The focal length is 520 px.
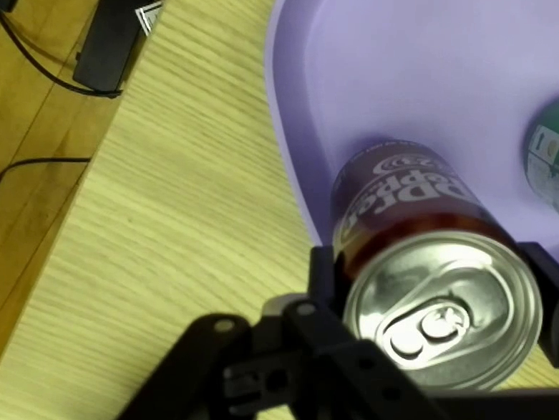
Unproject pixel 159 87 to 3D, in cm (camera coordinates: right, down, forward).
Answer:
(-5.3, -5.5, 24.2)

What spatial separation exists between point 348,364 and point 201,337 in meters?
0.036

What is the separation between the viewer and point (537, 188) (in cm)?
22.1

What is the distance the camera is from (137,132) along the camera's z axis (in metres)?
0.249

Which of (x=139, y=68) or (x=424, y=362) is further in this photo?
(x=139, y=68)

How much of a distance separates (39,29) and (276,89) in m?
0.887

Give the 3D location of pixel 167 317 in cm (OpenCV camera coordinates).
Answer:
(-5.9, 5.7, 28.2)

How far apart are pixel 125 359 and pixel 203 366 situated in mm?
207

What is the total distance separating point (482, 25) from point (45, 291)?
24.7 centimetres

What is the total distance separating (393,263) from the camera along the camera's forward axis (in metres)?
0.138

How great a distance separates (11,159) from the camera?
1034mm

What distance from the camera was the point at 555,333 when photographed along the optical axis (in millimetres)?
132

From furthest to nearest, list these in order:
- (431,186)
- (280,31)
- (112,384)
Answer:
(112,384)
(280,31)
(431,186)

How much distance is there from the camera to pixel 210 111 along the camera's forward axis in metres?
0.244

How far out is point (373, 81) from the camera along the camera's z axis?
0.232 meters

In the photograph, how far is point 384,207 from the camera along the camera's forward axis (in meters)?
0.158

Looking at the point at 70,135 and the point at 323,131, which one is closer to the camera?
the point at 323,131
